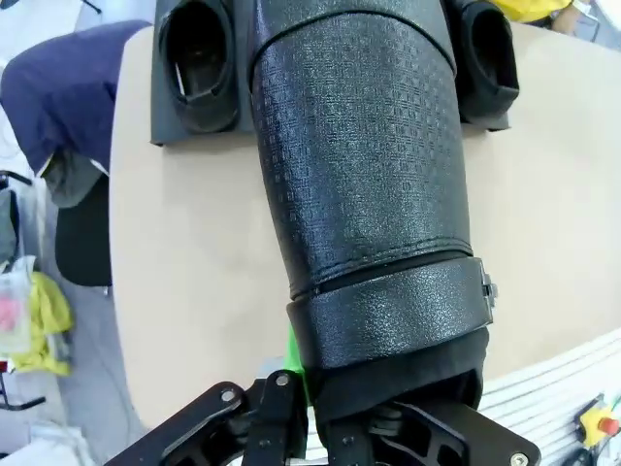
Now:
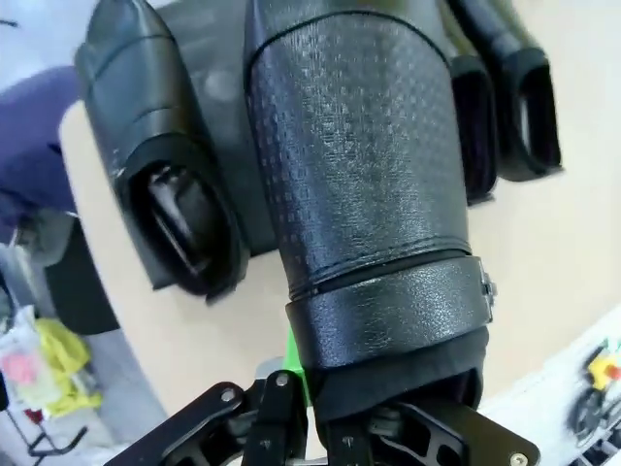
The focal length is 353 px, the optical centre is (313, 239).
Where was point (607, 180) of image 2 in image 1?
[601, 190]
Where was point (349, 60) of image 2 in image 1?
moved
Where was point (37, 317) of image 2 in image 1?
[35, 270]
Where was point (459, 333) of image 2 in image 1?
on the gripper
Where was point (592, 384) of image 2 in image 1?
[582, 443]
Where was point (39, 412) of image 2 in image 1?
[4, 362]
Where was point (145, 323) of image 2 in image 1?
[129, 197]
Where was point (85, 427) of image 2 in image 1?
[44, 397]
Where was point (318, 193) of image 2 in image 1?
moved
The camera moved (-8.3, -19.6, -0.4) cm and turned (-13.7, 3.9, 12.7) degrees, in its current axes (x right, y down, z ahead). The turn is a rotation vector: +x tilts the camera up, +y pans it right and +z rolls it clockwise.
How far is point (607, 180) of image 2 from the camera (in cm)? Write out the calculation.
Same point in image 1: (601, 190)
Lens distortion: too large to triangulate
Depth ≈ 45.2 cm
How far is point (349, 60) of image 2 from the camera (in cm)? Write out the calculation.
Same point in image 1: it moved, so can't triangulate
Depth ≈ 8.7 cm
